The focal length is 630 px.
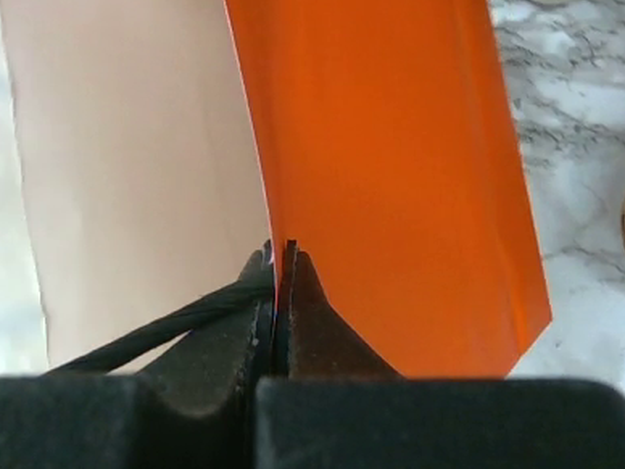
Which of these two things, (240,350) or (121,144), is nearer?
(240,350)

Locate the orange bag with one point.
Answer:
[371,79]

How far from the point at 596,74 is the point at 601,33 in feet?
0.092

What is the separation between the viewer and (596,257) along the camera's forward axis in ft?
1.301

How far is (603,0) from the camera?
1.307 feet

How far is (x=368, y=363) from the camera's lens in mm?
83

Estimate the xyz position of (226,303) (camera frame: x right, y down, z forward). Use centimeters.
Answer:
(-1.4, 1.1, 10.7)

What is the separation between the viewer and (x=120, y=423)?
0.119 ft

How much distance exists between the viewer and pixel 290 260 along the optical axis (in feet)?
0.437

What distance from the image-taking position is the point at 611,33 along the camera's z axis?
396 mm

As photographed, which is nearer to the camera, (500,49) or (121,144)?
(121,144)

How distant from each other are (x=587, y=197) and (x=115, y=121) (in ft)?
1.003

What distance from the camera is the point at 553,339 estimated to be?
0.405 m

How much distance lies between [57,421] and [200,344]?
58 mm

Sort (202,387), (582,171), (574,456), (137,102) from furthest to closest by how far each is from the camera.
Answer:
(582,171), (137,102), (202,387), (574,456)

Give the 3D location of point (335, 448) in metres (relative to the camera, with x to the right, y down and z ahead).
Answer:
(0.001, 0.011, 0.032)

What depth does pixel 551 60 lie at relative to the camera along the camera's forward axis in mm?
409

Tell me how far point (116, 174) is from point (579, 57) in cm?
32.1
